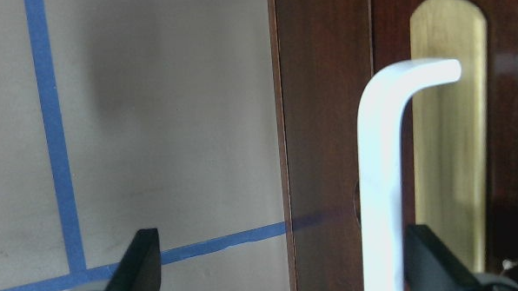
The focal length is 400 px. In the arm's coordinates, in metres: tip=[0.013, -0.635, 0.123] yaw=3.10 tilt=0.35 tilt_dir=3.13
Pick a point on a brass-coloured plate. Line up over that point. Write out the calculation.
Brass-coloured plate: pixel (448, 24)
Going straight down, the gripper lands at: (206, 158)
Error right in the image ≈ 0.044 m
Error up in the image ≈ 0.081 m
Image right, in the arm's axes = (cos(yaw), sin(yaw)) = (cos(3.10), sin(3.10)) = (-0.999, 0.042)
Image up, in the arm's axes = (-sin(yaw), cos(yaw)) = (-0.042, -0.999)
Move = error right × image right + error up × image up = 0.044 × (-0.999, 0.042) + 0.081 × (-0.042, -0.999) = (-0.047, -0.079) m
New position = tip + move = (0.013, -0.635) + (-0.047, -0.079) = (-0.034, -0.714) m
Distance to move = √((-0.047)² + (-0.079)²) = 0.092 m
Lined up to begin with (within 0.02 m)? 0.092 ≥ 0.02, so no
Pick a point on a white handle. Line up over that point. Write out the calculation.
White handle: pixel (389, 89)
Going straight down, the gripper lands at: (206, 158)
Error right in the image ≈ 0.020 m
Error up in the image ≈ 0.061 m
Image right, in the arm's axes = (cos(yaw), sin(yaw)) = (cos(3.10), sin(3.10)) = (-0.999, 0.042)
Image up, in the arm's axes = (-sin(yaw), cos(yaw)) = (-0.042, -0.999)
Move = error right × image right + error up × image up = 0.020 × (-0.999, 0.042) + 0.061 × (-0.042, -0.999) = (-0.023, -0.060) m
New position = tip + move = (0.013, -0.635) + (-0.023, -0.060) = (-0.010, -0.695) m
Distance to move = √((-0.023)² + (-0.060)²) = 0.064 m
Lined up to begin with (within 0.02 m)? 0.064 ≥ 0.02, so no
